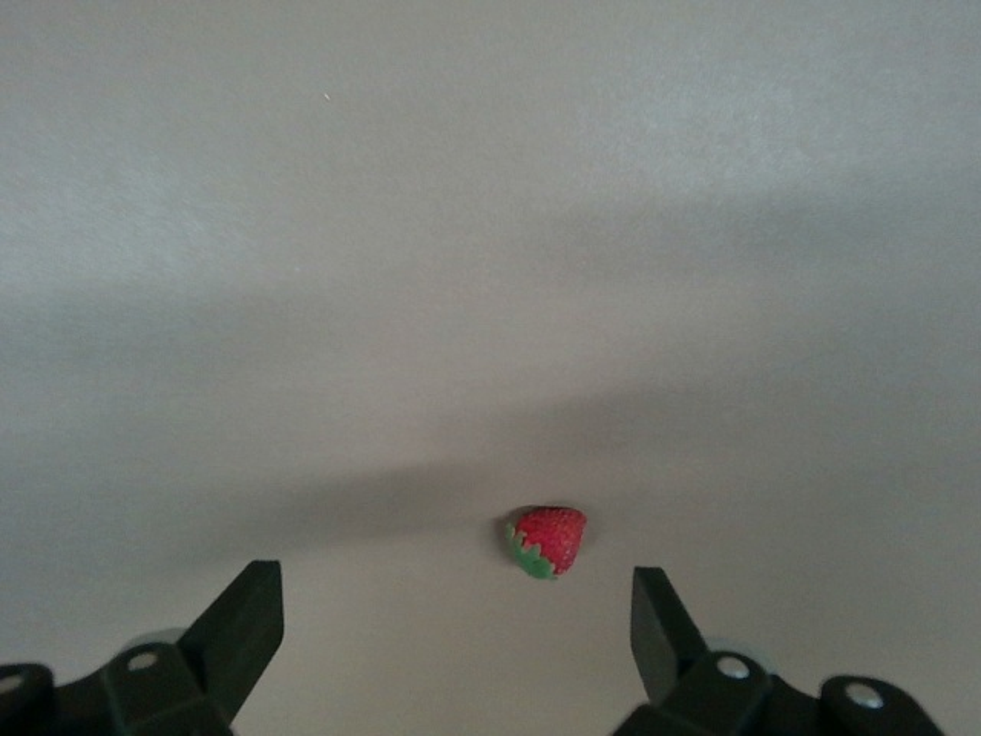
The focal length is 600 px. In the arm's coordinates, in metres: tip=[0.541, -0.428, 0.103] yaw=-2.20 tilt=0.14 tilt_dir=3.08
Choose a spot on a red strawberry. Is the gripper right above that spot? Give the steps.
Red strawberry: at (546, 535)
Where the gripper would land: (454, 463)
Error right in the picture ≈ 0.039 m
Error up in the picture ≈ -0.028 m
Picture right, in the arm's axes = (cos(yaw), sin(yaw)) = (cos(-2.20), sin(-2.20)) = (-0.589, -0.808)
Picture up, in the arm's axes = (-sin(yaw), cos(yaw)) = (0.808, -0.589)
Move = error right × picture right + error up × picture up = 0.039 × (-0.589, -0.808) + (-0.028) × (0.808, -0.589) = (-0.046, -0.015) m
Goal = tip + move = (0.541, -0.428) + (-0.046, -0.015) = (0.495, -0.443) m
Distance to move = √((-0.046)² + (-0.015)²) = 0.048 m
Lined up (within 0.02 m)? 0.048 ≥ 0.02, so no
